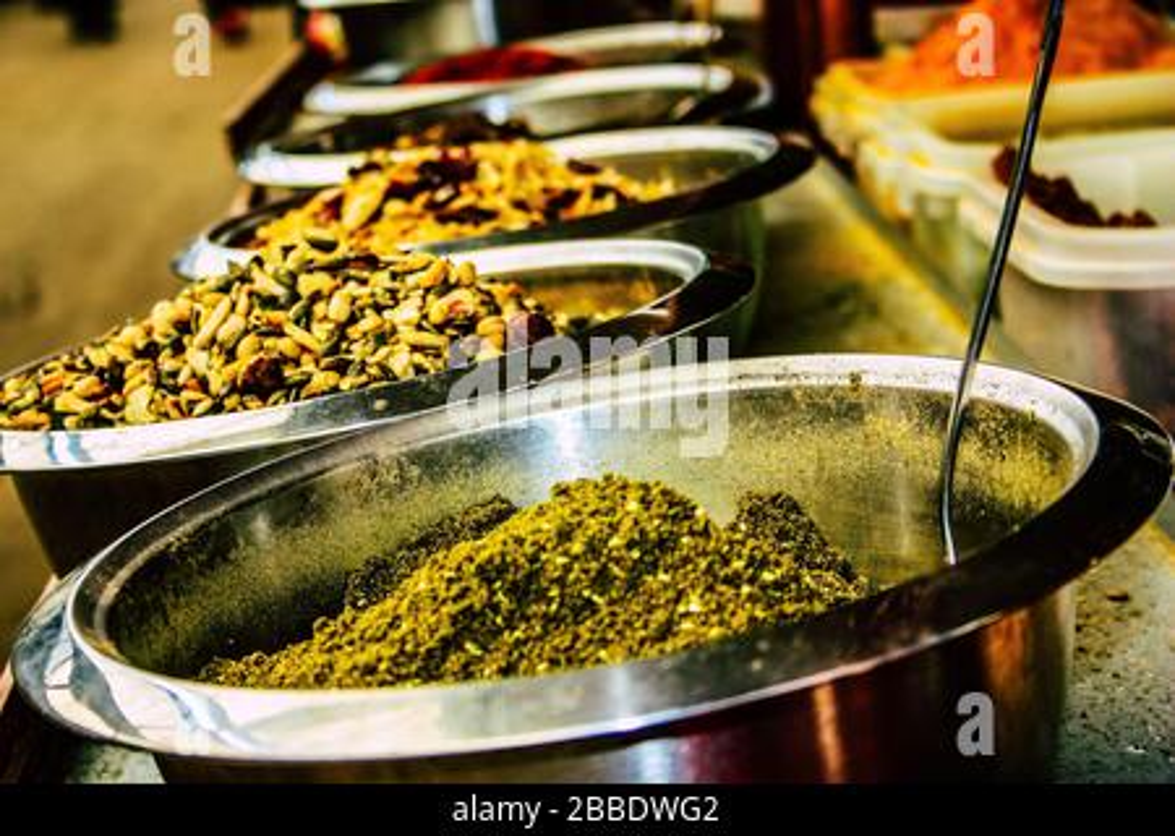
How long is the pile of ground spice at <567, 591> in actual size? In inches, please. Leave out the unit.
9.2
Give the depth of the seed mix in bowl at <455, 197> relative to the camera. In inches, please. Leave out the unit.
45.0
